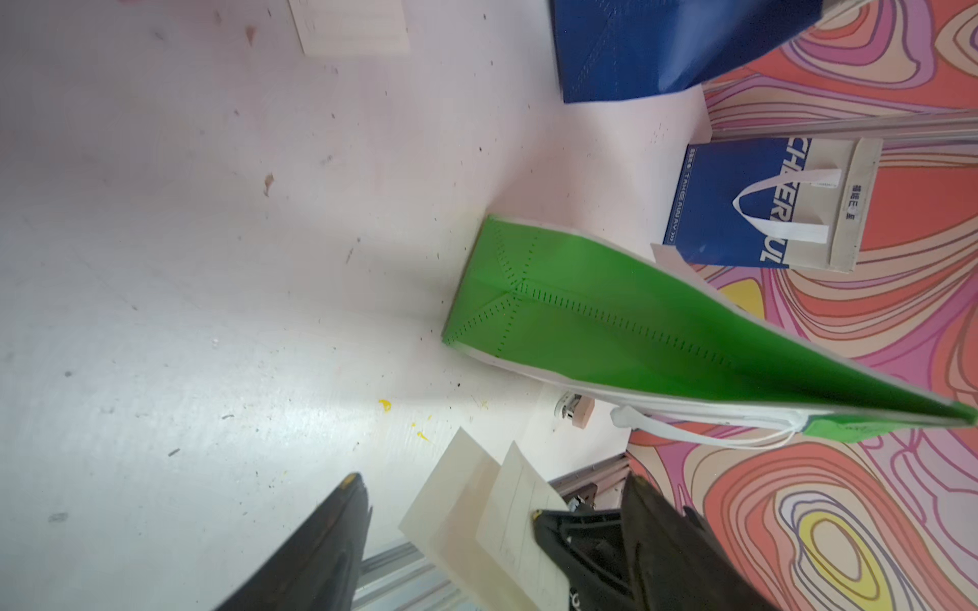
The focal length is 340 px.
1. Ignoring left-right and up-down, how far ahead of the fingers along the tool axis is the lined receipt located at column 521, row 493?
The along-axis distance from the fingertips to the lined receipt located at column 521, row 493 works out to 6 cm.
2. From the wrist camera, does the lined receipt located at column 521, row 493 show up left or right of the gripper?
The lined receipt located at column 521, row 493 lies to the gripper's right.
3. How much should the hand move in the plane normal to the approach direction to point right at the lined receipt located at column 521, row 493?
To line the gripper up with the lined receipt located at column 521, row 493 in its own frame, it should move 2 cm right and 8 cm down.
